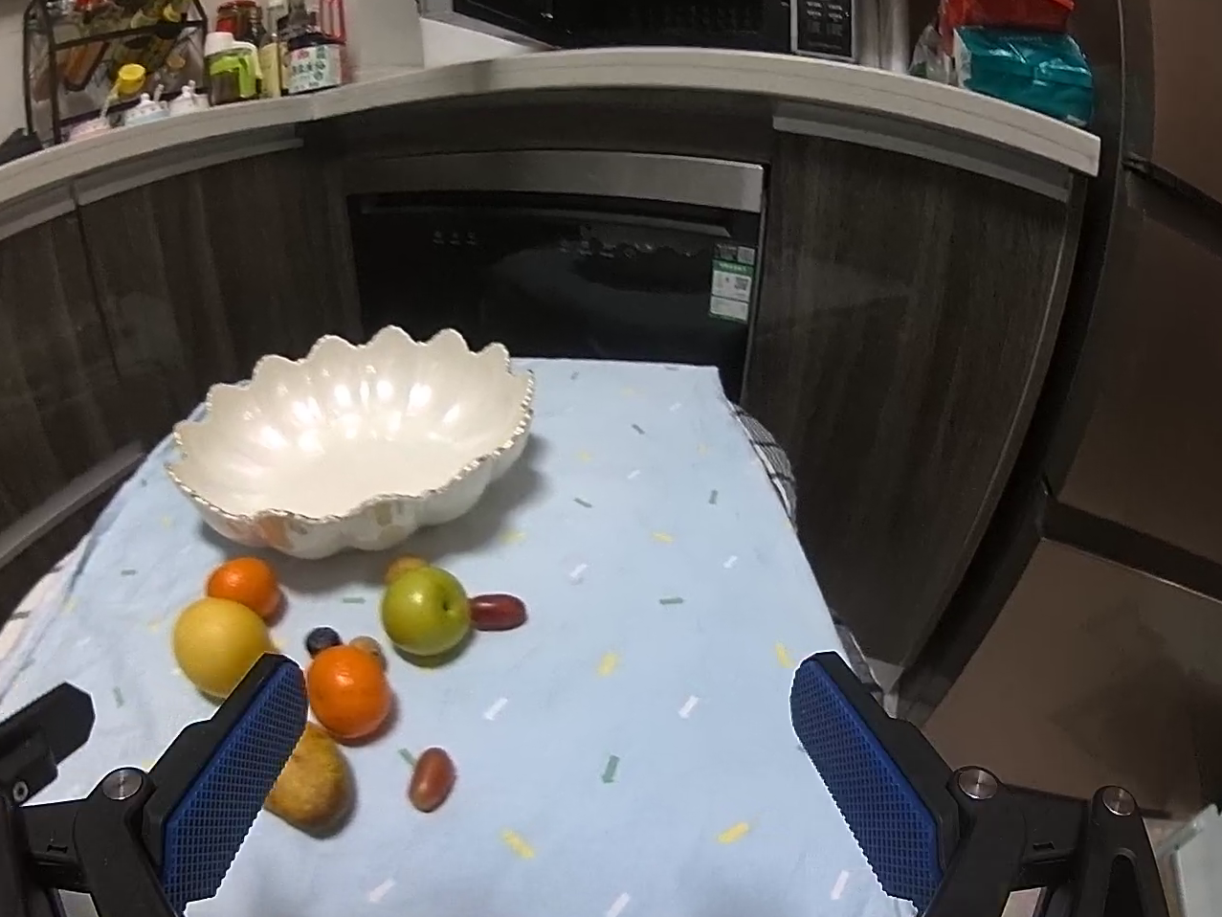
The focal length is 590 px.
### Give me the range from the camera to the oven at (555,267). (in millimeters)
The camera is 672 mm from the oven at (555,267).

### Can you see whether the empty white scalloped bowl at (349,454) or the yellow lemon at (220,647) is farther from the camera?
The empty white scalloped bowl is deeper.

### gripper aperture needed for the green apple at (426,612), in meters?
I'd estimate 0.049 m.

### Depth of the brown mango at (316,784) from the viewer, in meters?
Approximately 0.214 m.

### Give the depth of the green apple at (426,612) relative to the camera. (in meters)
The green apple at (426,612) sits about 0.289 m away.

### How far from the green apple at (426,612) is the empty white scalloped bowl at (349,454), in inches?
Roughly 9.1 in in a straight line.

